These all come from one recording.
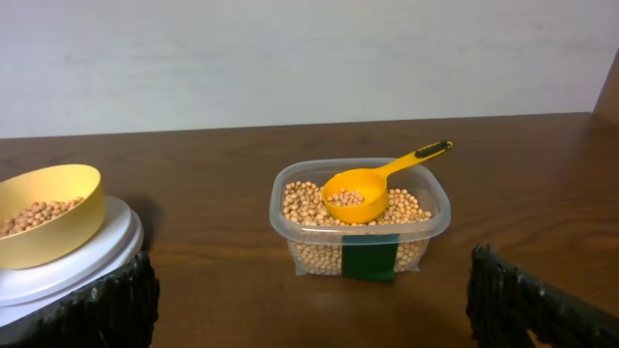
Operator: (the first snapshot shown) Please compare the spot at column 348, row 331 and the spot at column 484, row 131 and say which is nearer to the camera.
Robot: Between the spot at column 348, row 331 and the spot at column 484, row 131, the lens is nearest to the spot at column 348, row 331.
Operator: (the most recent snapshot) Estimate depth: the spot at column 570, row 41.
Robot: The spot at column 570, row 41 has a depth from the camera of 544 mm.
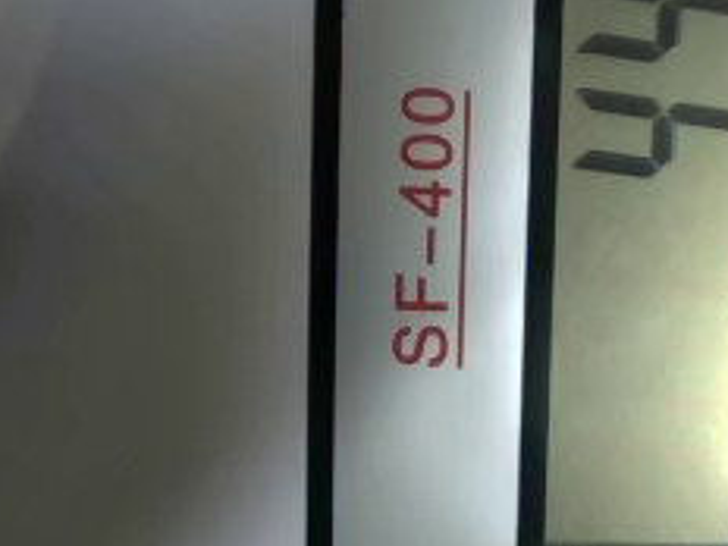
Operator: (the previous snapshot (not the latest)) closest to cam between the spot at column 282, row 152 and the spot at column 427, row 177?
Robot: In the depth comparison of the spot at column 282, row 152 and the spot at column 427, row 177, the closer one is the spot at column 427, row 177.
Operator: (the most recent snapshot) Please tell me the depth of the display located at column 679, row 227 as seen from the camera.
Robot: Relative to the camera, the display located at column 679, row 227 sits at a depth of 84 mm.
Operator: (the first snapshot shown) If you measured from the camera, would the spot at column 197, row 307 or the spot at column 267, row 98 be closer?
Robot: Comparing the spot at column 197, row 307 with the spot at column 267, row 98, the nearer to the camera is the spot at column 197, row 307.
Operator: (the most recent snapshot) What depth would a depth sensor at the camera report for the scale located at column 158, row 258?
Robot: The scale located at column 158, row 258 appears at a camera distance of 92 mm.
